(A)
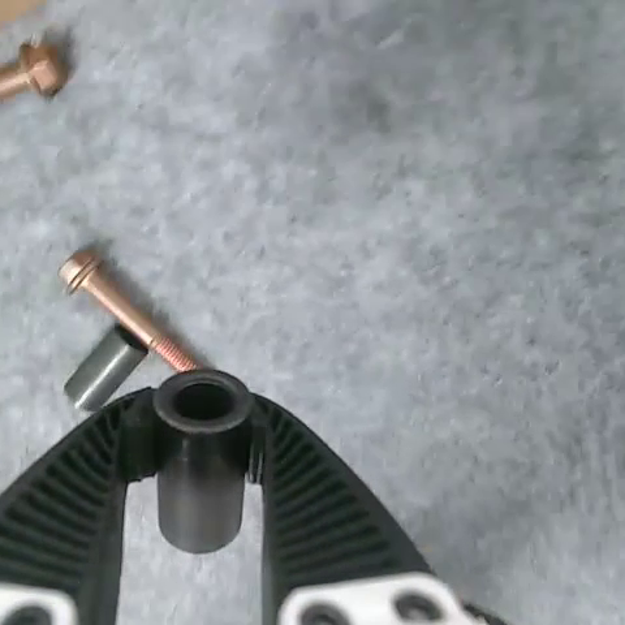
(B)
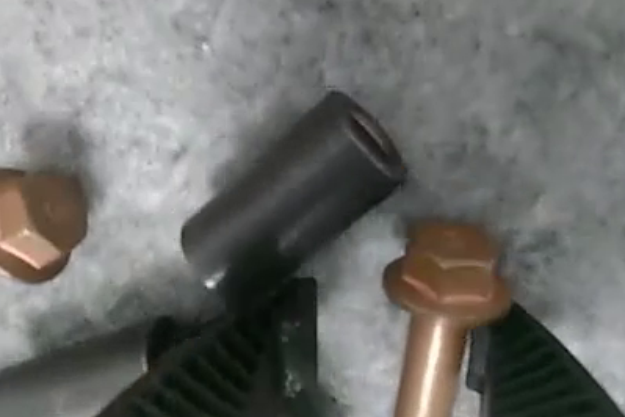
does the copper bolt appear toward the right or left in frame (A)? left
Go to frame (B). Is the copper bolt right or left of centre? right
